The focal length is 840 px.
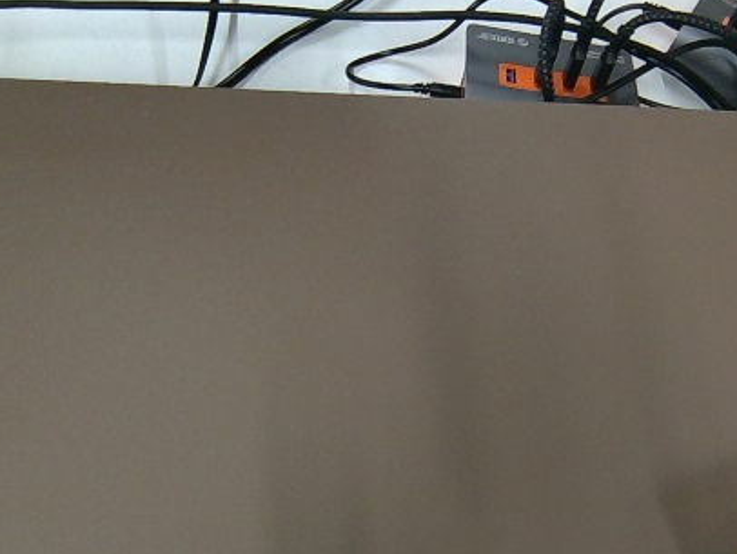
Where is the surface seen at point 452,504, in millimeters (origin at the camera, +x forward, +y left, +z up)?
(291, -29, -79)

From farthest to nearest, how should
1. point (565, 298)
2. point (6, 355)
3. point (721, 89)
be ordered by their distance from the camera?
point (721, 89) → point (565, 298) → point (6, 355)

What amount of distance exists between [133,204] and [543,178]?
0.559ft

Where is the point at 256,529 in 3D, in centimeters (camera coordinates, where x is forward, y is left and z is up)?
(28.1, 3.7, -8.4)

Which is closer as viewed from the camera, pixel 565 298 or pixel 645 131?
pixel 565 298

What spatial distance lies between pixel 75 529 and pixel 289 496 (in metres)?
0.07

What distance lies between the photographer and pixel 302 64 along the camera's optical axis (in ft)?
1.50

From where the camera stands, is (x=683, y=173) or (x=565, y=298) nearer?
(x=565, y=298)

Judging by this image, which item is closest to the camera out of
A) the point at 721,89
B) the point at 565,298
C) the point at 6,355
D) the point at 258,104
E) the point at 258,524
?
the point at 258,524

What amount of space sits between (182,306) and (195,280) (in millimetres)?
12

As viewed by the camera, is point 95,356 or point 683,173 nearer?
point 95,356

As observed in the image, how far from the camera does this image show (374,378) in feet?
1.03

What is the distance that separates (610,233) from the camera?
1.166 feet

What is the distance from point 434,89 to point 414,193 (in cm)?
11.4

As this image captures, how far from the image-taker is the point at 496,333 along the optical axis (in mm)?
327

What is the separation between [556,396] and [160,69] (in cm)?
26.9

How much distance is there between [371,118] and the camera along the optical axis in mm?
368

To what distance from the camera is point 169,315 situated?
12.51 inches

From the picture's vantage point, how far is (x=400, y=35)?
1.543 feet

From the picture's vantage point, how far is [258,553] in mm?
277

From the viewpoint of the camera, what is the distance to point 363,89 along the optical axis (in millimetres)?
453

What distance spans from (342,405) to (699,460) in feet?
0.45

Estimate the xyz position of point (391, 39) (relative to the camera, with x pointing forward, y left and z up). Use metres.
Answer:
(0.469, -0.013, 0.130)
